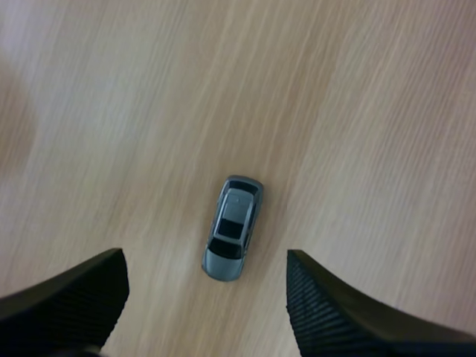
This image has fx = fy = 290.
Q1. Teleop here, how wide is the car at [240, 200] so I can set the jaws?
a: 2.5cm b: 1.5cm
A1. a: 2.5cm

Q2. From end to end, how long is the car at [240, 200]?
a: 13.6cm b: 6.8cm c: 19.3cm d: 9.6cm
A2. b: 6.8cm

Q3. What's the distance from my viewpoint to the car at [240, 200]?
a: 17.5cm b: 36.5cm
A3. a: 17.5cm

